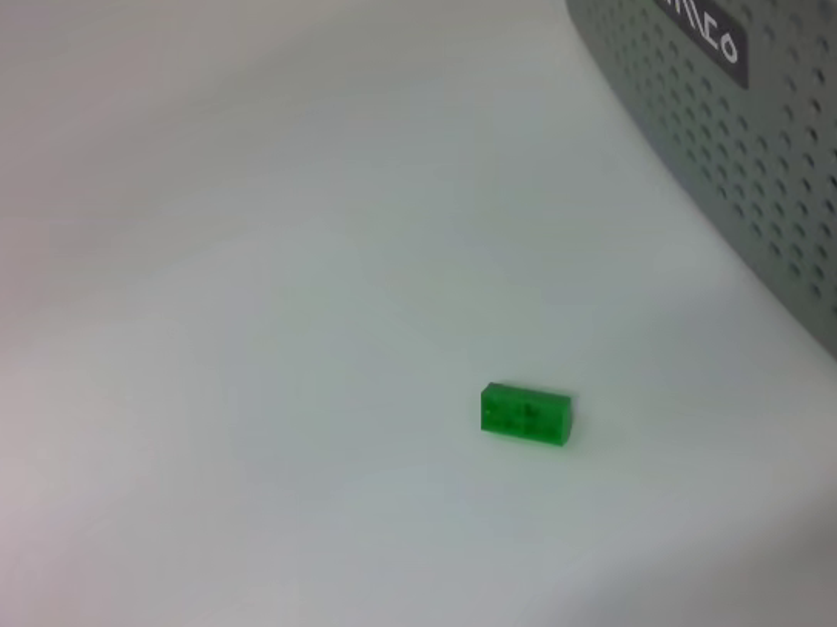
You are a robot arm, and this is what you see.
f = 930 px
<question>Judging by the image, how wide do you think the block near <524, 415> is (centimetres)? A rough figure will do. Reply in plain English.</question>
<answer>Width-wise, the block near <524, 415> comes in at 2 cm.</answer>
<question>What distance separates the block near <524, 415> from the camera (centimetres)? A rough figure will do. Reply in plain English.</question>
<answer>In this image, the depth of the block near <524, 415> is roughly 33 cm.</answer>
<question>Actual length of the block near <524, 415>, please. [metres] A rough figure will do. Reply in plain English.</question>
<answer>The actual length of the block near <524, 415> is close to 0.03 m.</answer>
